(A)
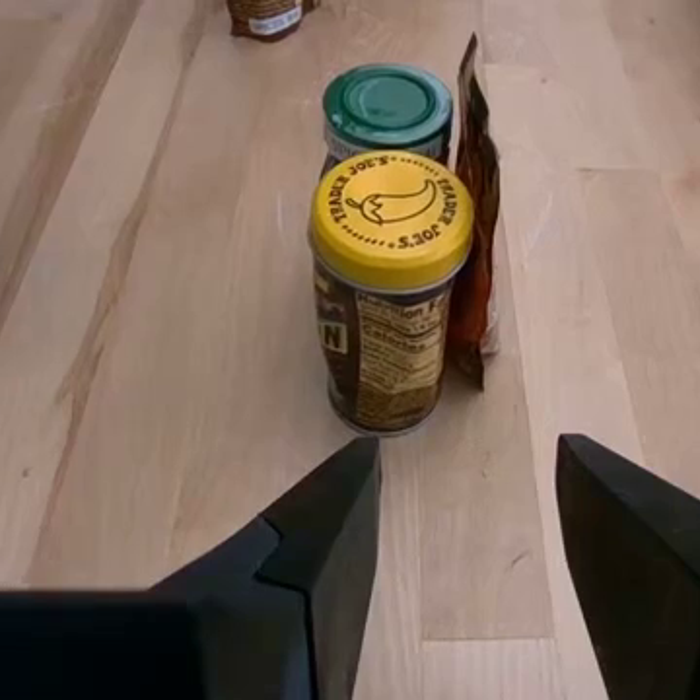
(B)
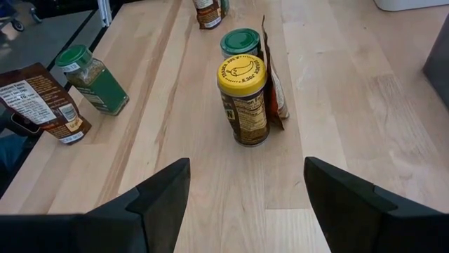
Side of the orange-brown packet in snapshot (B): left.
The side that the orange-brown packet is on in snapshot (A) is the right.
